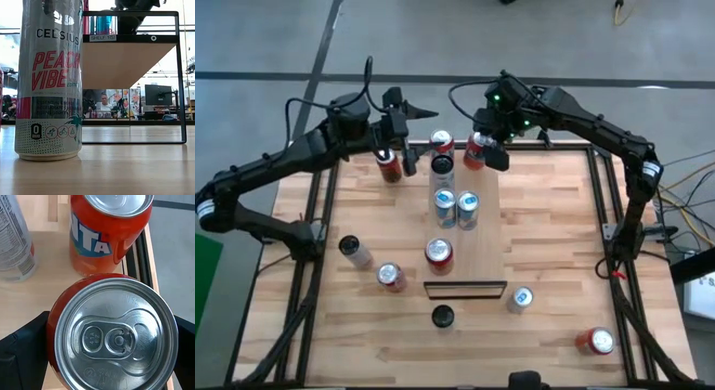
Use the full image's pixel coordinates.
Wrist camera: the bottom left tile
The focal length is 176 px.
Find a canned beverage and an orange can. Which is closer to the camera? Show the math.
Canned beverage: at (112, 341), depth ≈ 7.8 cm
Orange can: at (106, 233), depth ≈ 12.9 cm
Depths: 7.8 < 12.9
Answer: canned beverage
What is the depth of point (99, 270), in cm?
19.7
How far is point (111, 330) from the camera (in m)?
0.08
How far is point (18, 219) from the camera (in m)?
0.13
